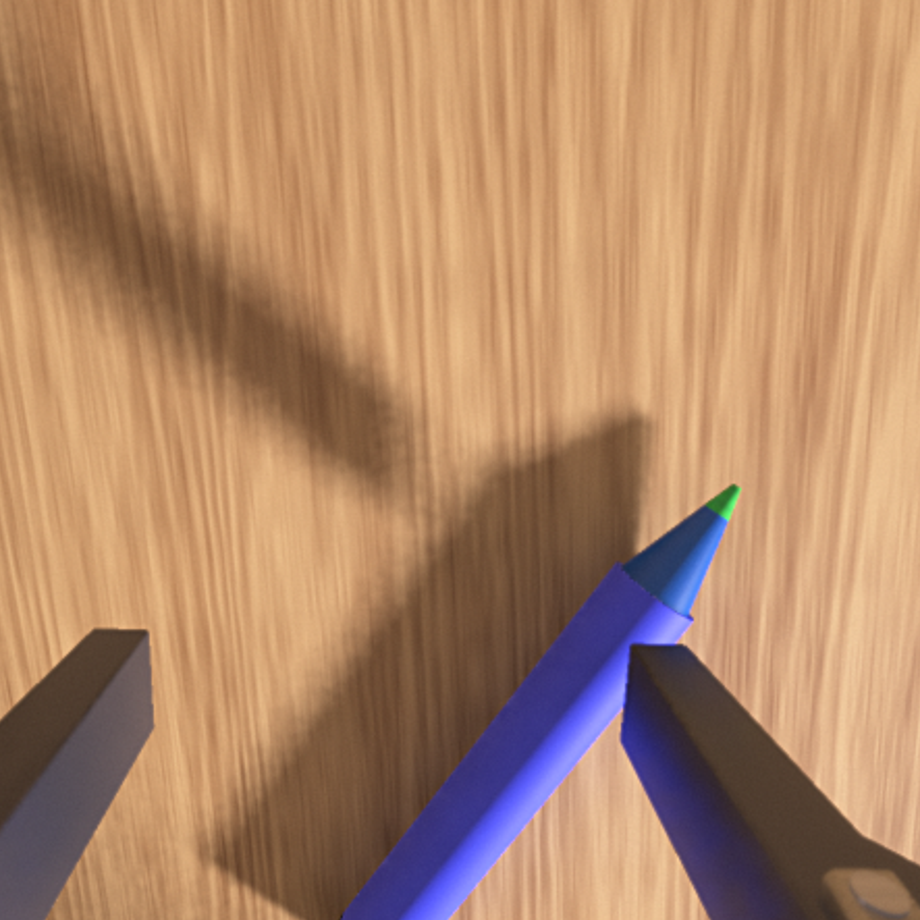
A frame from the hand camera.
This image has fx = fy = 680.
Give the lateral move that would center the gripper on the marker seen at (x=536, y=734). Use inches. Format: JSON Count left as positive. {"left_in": -1.1}
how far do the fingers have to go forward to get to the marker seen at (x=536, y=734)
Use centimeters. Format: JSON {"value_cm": 0.9}
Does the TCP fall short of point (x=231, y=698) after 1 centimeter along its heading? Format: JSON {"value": true}
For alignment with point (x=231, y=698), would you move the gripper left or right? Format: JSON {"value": "left"}
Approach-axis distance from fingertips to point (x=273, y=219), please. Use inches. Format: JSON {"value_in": 1.1}
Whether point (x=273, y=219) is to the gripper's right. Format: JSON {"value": false}
